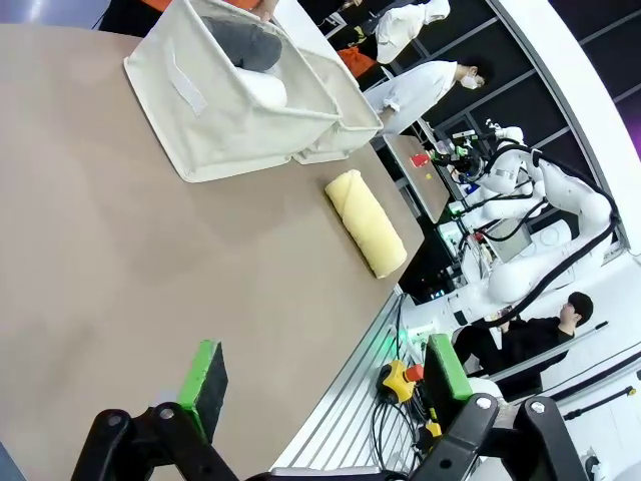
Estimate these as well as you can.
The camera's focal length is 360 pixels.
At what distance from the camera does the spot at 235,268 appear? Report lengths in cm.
About 42.1 cm
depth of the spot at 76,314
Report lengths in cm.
About 24.4 cm
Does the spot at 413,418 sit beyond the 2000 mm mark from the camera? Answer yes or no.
No
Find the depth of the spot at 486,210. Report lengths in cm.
About 190.3 cm
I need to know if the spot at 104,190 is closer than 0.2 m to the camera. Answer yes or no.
No
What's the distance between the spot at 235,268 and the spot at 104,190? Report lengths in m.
About 0.176 m
